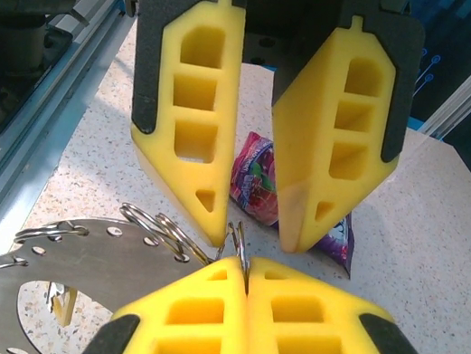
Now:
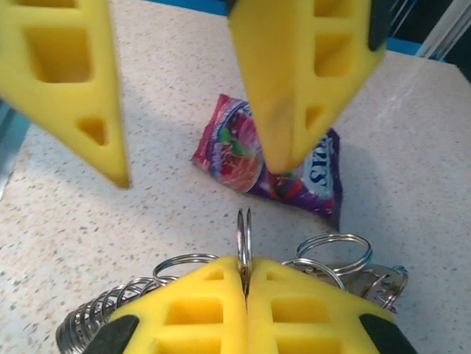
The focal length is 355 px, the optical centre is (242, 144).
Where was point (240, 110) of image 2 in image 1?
[270, 149]
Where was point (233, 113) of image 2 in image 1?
[264, 151]
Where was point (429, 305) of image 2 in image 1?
out of view
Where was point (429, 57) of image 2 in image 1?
[430, 135]
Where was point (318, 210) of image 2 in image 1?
[334, 254]
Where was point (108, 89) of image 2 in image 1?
moved
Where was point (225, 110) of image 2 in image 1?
[256, 146]
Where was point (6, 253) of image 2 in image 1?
hidden
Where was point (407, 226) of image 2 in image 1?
[410, 286]
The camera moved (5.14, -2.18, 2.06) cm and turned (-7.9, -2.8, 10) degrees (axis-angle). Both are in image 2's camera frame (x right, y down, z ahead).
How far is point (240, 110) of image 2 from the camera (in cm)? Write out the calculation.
Same point in image 1: (270, 149)
Lens distortion: small
Without the rotation = (270, 149) rotated by (7.9, 2.8, -10) degrees = (284, 93)
Disparity in x = 284 - 240 = 44 px
Pixels from centre = 284 - 242 = 42 px
Depth = (focal length * move right - pixels from centre * move ahead) / disparity = (355 * 5.14 - 42 * 2.06) / 44 = (1824.7 - 86.52) / 44 = 1738.18 / 44 = 39.5 cm
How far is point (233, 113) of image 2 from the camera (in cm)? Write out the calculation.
Same point in image 1: (264, 151)
Lens distortion: small
Without the rotation = (264, 151) rotated by (7.9, 2.8, -10) degrees = (278, 97)
Disparity in x = 278 - 233 = 45 px
Pixels from centre = 278 - 242 = 36 px
Depth = (focal length * move right - pixels from centre * move ahead) / disparity = (355 * 5.14 - 36 * 2.06) / 45 = (1824.7 - 74.16) / 45 = 1750.54 / 45 = 38.9 cm
